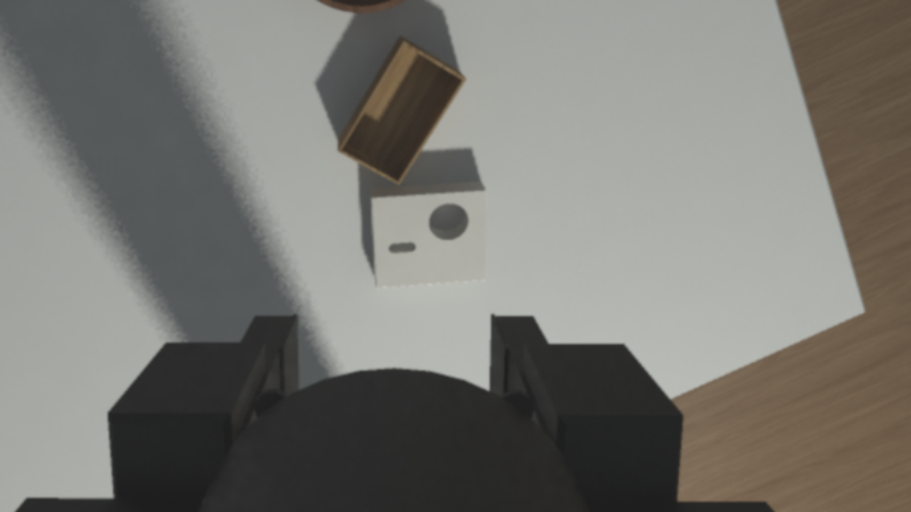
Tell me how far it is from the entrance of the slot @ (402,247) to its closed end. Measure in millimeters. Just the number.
4

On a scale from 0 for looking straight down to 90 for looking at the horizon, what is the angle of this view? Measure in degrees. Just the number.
27

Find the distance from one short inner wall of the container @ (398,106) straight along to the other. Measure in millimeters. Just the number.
65

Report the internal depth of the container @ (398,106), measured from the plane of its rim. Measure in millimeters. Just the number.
20

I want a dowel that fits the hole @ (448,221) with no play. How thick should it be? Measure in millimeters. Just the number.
23

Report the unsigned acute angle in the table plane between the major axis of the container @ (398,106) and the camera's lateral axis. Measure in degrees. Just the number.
57

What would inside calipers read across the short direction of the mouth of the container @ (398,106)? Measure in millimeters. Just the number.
36

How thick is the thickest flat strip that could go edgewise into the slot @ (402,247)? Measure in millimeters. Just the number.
6

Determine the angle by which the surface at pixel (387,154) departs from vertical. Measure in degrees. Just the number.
90

